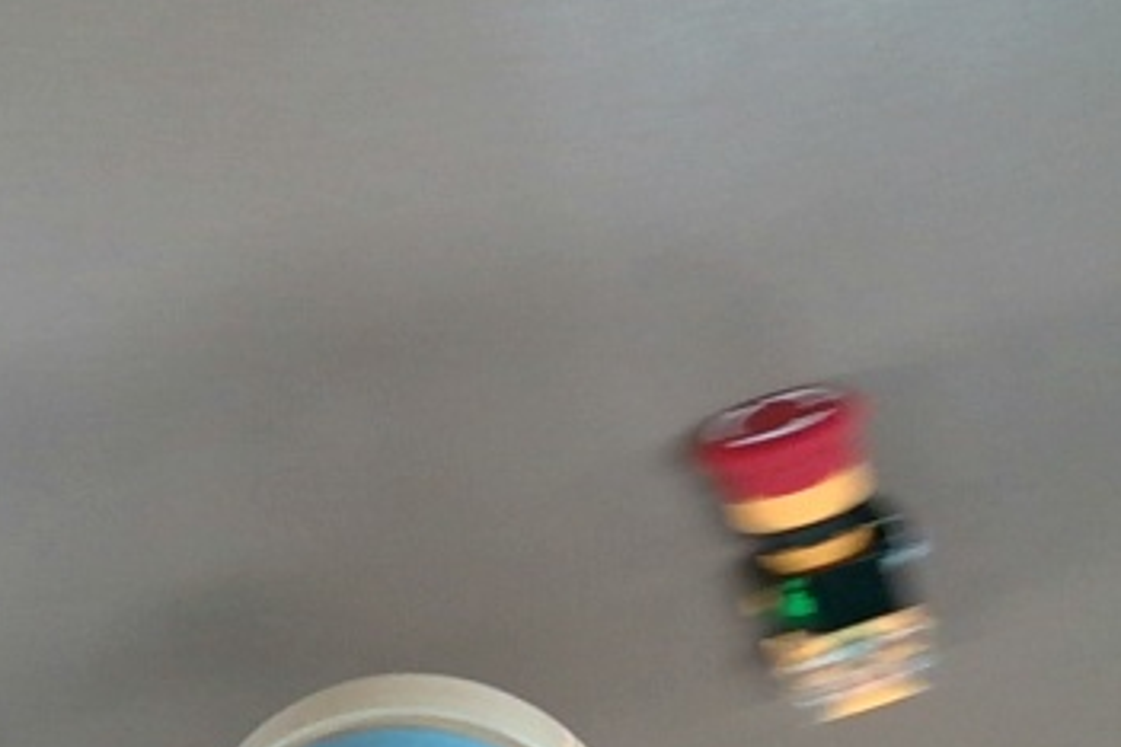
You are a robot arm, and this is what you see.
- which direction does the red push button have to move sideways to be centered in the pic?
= left
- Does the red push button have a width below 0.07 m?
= yes
